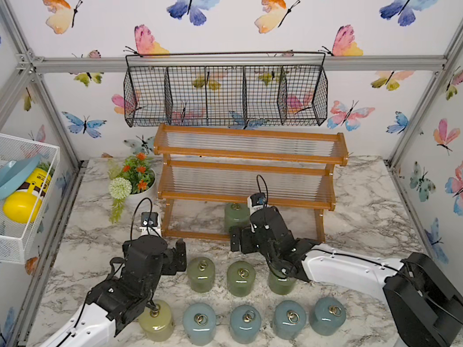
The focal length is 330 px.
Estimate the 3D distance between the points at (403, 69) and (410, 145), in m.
0.293
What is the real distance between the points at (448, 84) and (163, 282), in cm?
100.9
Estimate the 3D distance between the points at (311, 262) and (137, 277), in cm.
32.0
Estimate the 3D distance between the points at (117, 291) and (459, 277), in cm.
98.7
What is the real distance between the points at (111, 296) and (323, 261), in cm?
37.9
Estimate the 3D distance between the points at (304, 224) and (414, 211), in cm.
41.0
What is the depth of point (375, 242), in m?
1.029
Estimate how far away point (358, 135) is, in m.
1.168
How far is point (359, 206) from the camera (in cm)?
111.2
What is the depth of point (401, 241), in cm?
102.9
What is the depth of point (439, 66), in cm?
95.5
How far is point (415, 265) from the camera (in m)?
0.497
